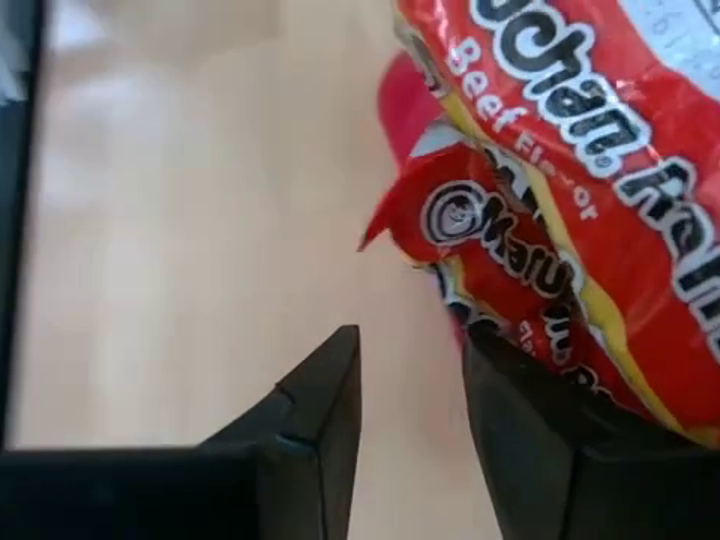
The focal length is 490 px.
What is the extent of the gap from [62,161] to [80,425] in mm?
129

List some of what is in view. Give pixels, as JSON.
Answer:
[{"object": "red packet", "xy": [617, 165]}]

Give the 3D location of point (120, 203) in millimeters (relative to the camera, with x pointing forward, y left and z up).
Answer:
(233, 112, 31)

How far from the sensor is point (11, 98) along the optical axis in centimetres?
26.5

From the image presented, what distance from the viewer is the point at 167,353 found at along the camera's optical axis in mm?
210

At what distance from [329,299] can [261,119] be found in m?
0.089

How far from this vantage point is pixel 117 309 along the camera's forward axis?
0.221 metres

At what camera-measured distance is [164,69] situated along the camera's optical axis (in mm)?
242

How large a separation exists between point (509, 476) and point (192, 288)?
0.541ft

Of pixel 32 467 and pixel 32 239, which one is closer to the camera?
pixel 32 467

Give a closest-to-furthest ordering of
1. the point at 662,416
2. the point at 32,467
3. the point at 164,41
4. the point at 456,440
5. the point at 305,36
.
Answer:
the point at 32,467 < the point at 662,416 < the point at 456,440 < the point at 305,36 < the point at 164,41

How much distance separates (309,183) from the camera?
0.208 metres

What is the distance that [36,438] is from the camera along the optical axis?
22.0 cm

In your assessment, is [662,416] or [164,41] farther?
[164,41]

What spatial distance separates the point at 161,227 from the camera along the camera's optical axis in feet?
0.734

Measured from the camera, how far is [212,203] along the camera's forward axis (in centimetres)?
21.9

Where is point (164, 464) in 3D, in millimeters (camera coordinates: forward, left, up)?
(36, 14, -14)

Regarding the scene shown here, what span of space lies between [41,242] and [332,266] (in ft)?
0.495
